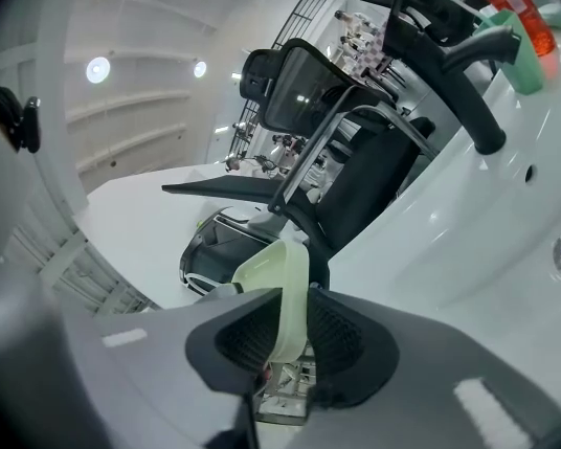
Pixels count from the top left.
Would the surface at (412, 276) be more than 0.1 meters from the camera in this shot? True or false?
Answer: true
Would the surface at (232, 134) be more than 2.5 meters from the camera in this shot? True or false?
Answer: true
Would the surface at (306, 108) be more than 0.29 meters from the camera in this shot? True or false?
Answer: true
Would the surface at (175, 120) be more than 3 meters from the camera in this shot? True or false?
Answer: true
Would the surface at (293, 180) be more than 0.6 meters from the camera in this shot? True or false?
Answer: false
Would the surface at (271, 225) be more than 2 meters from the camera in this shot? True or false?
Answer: false
